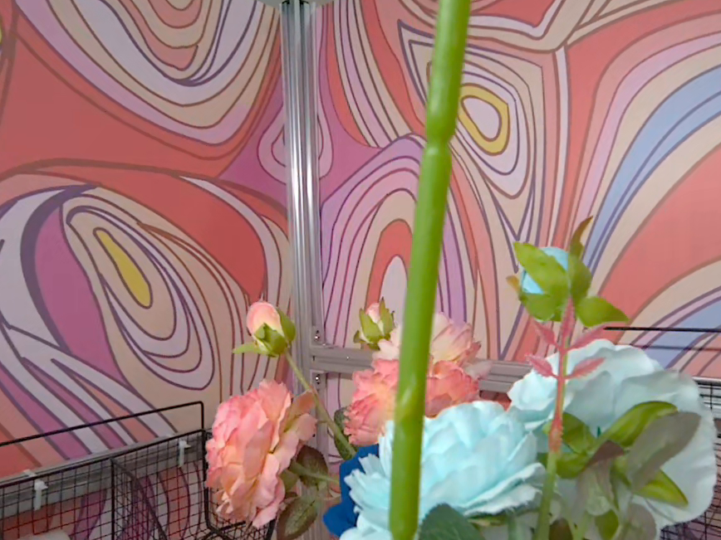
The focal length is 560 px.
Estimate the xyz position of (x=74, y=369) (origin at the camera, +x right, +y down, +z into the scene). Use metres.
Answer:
(-0.314, 0.106, 0.631)

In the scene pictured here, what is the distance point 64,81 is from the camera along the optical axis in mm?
640

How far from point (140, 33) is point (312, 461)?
58.0cm

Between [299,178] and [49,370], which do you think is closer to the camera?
[49,370]

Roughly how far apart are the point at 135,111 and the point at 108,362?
0.918ft

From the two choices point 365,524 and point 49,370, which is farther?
point 49,370

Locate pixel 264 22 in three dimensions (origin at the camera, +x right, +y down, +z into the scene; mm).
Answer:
(-137, -334, 845)

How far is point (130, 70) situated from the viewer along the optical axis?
0.694m

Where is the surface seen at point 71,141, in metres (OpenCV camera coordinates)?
(-0.315, -0.130, 0.642)

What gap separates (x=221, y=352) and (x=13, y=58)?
0.382m

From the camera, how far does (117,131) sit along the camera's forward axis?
0.680 m

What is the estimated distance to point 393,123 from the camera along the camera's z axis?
776 millimetres

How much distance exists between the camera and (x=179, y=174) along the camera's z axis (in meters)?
0.733

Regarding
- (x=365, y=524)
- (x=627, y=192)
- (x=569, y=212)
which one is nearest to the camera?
(x=365, y=524)

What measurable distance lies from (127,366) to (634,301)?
57.4 cm

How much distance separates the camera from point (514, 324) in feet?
2.132

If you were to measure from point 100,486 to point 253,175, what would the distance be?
42.2 cm

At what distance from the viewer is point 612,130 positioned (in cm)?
58.2

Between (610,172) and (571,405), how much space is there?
44.9cm

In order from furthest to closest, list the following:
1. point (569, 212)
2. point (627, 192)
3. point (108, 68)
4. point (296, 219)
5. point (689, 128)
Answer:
point (296, 219) → point (108, 68) → point (569, 212) → point (627, 192) → point (689, 128)

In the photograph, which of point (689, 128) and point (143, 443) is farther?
point (143, 443)

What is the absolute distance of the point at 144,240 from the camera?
0.695 m

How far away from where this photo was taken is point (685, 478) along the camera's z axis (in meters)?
0.199
